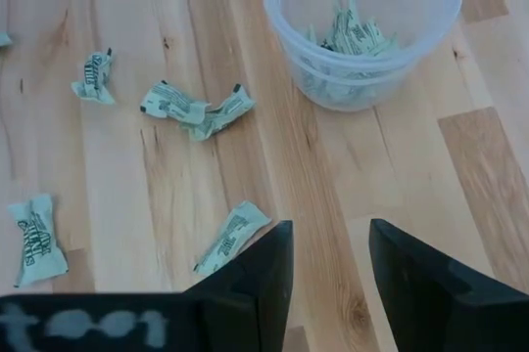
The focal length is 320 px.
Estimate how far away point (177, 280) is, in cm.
21.2
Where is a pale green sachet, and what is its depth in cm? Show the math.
Pixel: (43, 262)
Opposite edges: (24, 202), (42, 278)
Size in pixels = √((42 - 24)² + (278 - 202)²) = 78 px
Real size ≈ 5.5 cm
Distance = focal length × real size / size in pixels = 320 × 5.5 / 78 = 22.6 cm
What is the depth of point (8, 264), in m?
0.217
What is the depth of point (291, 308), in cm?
20.7
